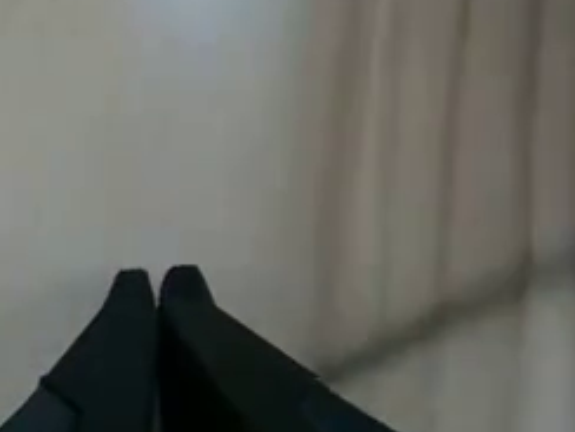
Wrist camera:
Between the spot at pixel (62, 277) and the spot at pixel (123, 374), the nearer to the camera turns out to be the spot at pixel (123, 374).
The distance from the spot at pixel (208, 154) to the spot at pixel (60, 414) is 5.5 cm.
Looking through the camera, the spot at pixel (208, 154) is about 11.2 cm away.
The spot at pixel (123, 374) lies at a distance from the spot at pixel (359, 88) of about 6.2 cm.
Measured point to point, the spot at pixel (413, 178) and the spot at pixel (62, 277) are 5.2 cm apart.
The depth at the spot at pixel (300, 131) is 11.6 cm.
Relative to the camera, the spot at pixel (413, 178) sits at a depth of 11.6 cm.
Between the spot at pixel (359, 88) and the spot at pixel (60, 414), the object deeper in the scene is the spot at pixel (359, 88).
